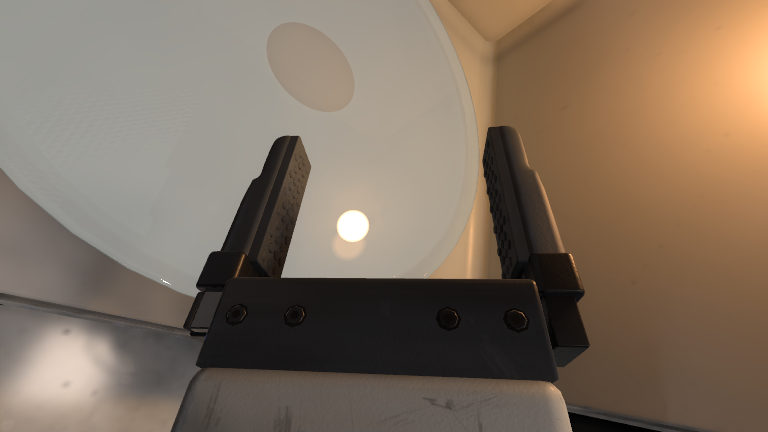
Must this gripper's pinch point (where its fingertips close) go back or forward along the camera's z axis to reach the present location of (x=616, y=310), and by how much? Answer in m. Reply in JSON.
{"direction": "forward", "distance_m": 0.047}

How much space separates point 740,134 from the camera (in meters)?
0.16

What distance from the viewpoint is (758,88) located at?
6.49 inches

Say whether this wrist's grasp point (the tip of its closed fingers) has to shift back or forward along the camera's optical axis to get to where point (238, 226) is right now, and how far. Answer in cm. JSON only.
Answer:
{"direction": "back", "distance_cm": 2.9}

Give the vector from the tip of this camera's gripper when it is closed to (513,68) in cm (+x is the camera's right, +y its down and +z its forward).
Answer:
(12.2, -11.6, 19.1)

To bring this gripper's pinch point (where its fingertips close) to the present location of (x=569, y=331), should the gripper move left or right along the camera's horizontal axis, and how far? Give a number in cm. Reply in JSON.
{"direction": "right", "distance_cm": 3.7}

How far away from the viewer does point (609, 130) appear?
0.22 meters

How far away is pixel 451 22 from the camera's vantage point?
1.056 ft

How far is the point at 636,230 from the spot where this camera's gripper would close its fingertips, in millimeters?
151

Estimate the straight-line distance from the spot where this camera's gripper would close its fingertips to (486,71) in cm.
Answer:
26.9

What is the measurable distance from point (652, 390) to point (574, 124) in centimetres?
17.2

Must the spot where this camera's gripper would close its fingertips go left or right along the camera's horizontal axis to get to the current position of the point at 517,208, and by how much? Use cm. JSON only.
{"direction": "right", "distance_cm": 3.4}

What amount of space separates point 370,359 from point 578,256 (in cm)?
18.5

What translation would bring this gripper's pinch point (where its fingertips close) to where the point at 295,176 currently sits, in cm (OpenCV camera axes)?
(-3.6, 1.2, -0.8)

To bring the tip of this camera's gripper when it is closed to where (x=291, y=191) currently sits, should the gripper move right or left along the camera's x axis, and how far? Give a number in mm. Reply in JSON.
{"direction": "left", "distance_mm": 36}

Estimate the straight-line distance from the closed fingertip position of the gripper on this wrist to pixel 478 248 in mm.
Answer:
161

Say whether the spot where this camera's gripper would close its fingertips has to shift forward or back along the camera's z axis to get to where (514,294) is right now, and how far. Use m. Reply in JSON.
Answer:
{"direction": "back", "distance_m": 0.061}

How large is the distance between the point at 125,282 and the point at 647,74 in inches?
12.04

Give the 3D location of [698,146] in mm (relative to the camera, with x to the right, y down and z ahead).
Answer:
(167, -37, 175)

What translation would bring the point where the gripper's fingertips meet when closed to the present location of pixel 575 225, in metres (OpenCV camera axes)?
(0.119, 0.032, 0.083)
